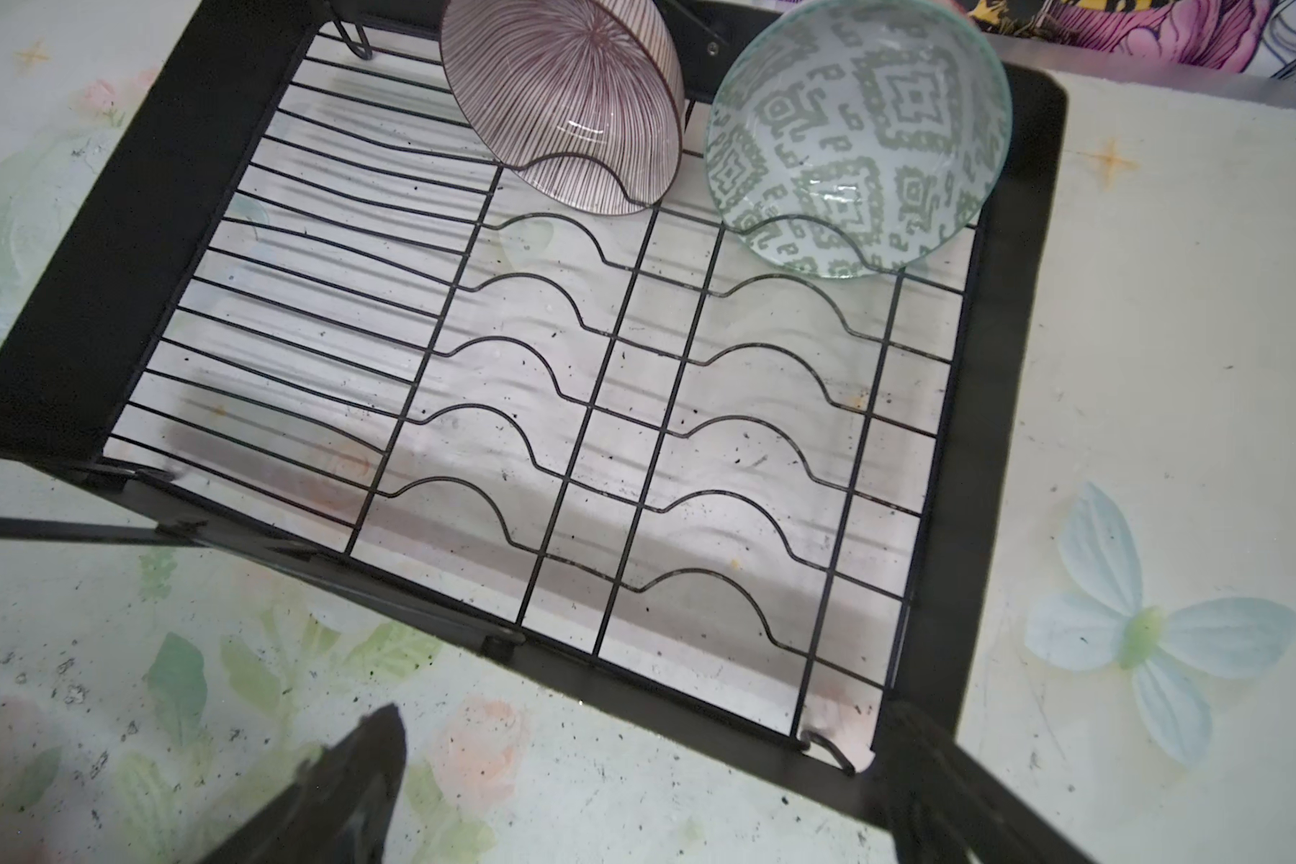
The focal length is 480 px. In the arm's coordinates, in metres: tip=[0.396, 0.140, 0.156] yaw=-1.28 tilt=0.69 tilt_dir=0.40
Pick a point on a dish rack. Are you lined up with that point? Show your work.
Dish rack: at (644, 460)
Going straight down, the gripper lands at: (664, 636)
Offset right in the picture ≈ -0.008 m
Offset up in the picture ≈ 0.079 m
Picture right, in the arm's axes = (cos(yaw), sin(yaw)) = (cos(-1.28), sin(-1.28)) = (0.287, -0.958)
Picture up, in the arm's axes = (-sin(yaw), cos(yaw)) = (0.958, 0.287)
Move = offset right × picture right + offset up × picture up = -0.008 × (0.287, -0.958) + 0.079 × (0.958, 0.287) = (0.073, 0.030) m
New position = tip + move = (0.396, 0.140) + (0.073, 0.030) = (0.469, 0.170) m
Length of the move = √(0.073² + 0.030²) = 0.079 m
Lined up (within 0.02 m)? 0.079 ≥ 0.02, so no
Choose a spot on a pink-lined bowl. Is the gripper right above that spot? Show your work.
Pink-lined bowl: at (563, 73)
Going straight down, the gripper lands at: (664, 636)
Offset right in the picture ≈ -0.045 m
Offset up in the picture ≈ 0.261 m
Picture right, in the arm's axes = (cos(yaw), sin(yaw)) = (cos(-1.28), sin(-1.28)) = (0.287, -0.958)
Picture up, in the arm's axes = (-sin(yaw), cos(yaw)) = (0.958, 0.287)
Move = offset right × picture right + offset up × picture up = -0.045 × (0.287, -0.958) + 0.261 × (0.958, 0.287) = (0.237, 0.118) m
New position = tip + move = (0.396, 0.140) + (0.237, 0.118) = (0.633, 0.258) m
Length of the move = √(0.237² + 0.118²) = 0.265 m
Lined up (within 0.02 m)? 0.265 ≥ 0.02, so no
